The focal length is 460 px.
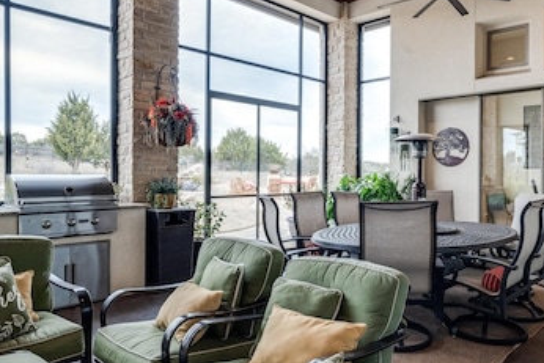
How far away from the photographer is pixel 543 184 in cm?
572

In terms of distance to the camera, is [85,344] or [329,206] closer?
[85,344]

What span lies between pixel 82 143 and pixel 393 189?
409 cm

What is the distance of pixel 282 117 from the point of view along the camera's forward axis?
717 centimetres

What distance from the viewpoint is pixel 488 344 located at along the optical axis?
129 inches

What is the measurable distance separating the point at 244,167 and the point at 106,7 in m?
2.63

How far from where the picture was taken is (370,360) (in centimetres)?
188

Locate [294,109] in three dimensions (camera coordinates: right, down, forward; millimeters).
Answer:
(393, -1168, 7356)

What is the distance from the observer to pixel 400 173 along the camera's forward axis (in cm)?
715

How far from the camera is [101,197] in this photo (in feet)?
15.4

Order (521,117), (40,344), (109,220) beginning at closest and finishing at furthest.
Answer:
(40,344) → (109,220) → (521,117)

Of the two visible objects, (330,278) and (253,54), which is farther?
(253,54)

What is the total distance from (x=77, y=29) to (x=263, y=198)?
273cm

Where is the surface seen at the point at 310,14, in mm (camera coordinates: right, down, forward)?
(666, -2779, 7563)

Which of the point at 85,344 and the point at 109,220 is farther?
the point at 109,220

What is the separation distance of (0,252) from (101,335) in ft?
2.61

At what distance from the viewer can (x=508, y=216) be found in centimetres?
615

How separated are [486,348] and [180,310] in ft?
7.44

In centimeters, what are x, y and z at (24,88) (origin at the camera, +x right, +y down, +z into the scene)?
(-242, -92, 478)

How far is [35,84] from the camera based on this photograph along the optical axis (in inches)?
191

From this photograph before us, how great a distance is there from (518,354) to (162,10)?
486 cm

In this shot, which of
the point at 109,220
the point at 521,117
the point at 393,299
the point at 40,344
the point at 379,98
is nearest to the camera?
the point at 393,299

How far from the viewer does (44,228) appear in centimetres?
433
